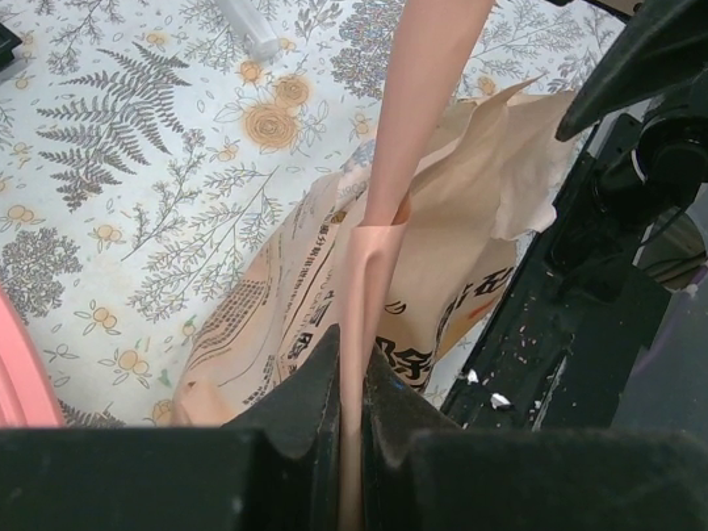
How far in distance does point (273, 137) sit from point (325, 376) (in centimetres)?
34.9

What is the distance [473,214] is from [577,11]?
533mm

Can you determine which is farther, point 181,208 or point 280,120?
point 280,120

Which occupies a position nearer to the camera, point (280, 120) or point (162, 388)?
point (162, 388)

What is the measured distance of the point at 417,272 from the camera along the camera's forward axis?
0.15m

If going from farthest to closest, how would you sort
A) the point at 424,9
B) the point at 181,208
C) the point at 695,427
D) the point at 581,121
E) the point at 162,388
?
the point at 695,427 → the point at 181,208 → the point at 162,388 → the point at 581,121 → the point at 424,9

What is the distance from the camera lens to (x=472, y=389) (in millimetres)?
385

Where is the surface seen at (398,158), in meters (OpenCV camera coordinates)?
(0.008, -0.019, 0.091)

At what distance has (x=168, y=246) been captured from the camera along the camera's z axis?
1.219 feet

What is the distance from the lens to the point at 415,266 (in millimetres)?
145

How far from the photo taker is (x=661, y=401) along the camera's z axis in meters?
0.41

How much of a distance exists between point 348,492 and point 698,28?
0.22m

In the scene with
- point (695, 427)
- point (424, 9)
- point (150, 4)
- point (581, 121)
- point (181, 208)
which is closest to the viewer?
point (424, 9)

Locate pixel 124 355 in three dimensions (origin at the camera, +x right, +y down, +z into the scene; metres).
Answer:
(-0.152, 0.060, 0.338)

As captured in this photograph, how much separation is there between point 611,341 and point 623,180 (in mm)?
134

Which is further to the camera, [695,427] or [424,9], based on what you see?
[695,427]

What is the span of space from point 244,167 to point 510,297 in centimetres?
23.7

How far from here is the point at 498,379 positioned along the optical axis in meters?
0.39

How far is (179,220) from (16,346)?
154mm

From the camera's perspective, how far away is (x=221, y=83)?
0.43m

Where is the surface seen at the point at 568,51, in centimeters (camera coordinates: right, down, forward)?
(22.3, -22.2, 53.6)

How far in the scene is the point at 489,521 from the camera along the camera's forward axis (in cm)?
3.1

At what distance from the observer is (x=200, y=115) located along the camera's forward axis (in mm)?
416
